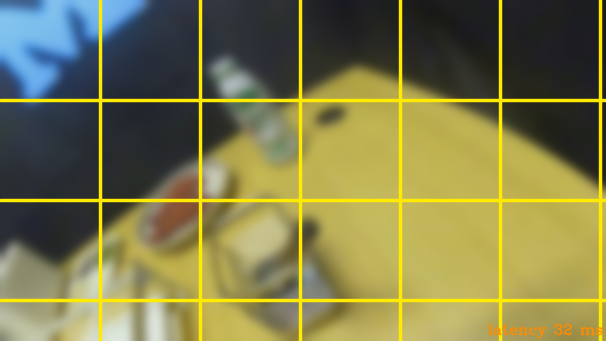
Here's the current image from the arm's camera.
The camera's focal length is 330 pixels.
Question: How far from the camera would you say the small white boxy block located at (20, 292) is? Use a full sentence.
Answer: From the viewpoint of this photo, the small white boxy block located at (20, 292) is 43.5 centimetres away.

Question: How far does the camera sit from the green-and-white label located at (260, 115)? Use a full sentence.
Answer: The camera is separated from the green-and-white label located at (260, 115) by 46.6 centimetres.

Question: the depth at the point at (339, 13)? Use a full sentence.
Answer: The z-distance from the camera to the point at (339, 13) is 66.5 centimetres.

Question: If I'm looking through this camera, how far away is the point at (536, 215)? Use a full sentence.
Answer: From the look of it, the point at (536, 215) is 25.5 centimetres from the camera.

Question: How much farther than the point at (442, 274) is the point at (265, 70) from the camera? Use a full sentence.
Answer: The depth of the point at (265, 70) exceeds that of the point at (442, 274) by 42.8 centimetres.

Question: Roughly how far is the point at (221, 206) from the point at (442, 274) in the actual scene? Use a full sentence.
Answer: The distance of the point at (221, 206) from the point at (442, 274) is about 34.1 centimetres.

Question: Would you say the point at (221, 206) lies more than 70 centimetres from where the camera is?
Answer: nope

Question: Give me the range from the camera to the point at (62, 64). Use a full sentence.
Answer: The distance between the lens and the point at (62, 64) is 52.9 centimetres.

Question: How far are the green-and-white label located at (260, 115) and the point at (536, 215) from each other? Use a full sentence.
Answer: The real-world distance between the green-and-white label located at (260, 115) and the point at (536, 215) is approximately 37.0 centimetres.

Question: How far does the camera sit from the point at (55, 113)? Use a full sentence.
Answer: In this image, the depth of the point at (55, 113) is roughly 56.5 centimetres.

